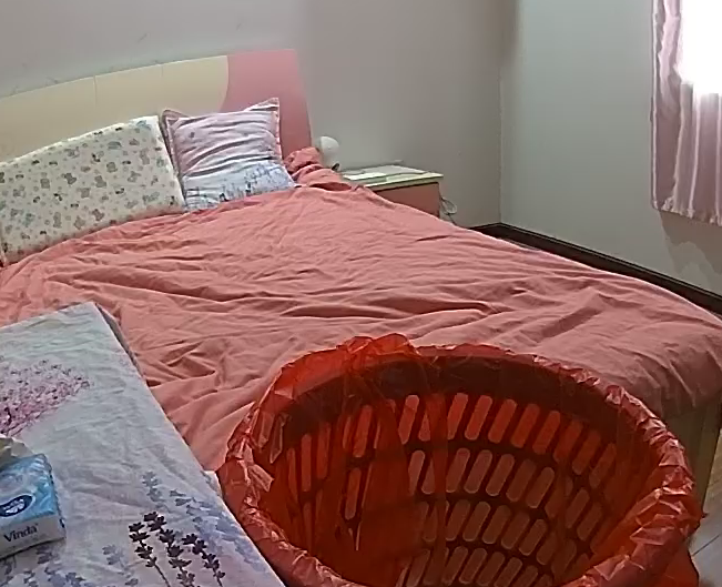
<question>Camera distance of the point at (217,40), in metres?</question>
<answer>2.59 m</answer>
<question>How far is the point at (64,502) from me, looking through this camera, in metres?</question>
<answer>0.36 m</answer>
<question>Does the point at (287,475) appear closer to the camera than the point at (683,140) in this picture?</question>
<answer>yes</answer>
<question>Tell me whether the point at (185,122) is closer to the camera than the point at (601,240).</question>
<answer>yes</answer>
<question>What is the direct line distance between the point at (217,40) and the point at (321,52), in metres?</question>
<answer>0.46 m</answer>
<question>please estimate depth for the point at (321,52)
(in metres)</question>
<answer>2.83 m</answer>
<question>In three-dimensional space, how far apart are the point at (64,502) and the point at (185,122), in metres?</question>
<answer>2.28 m</answer>
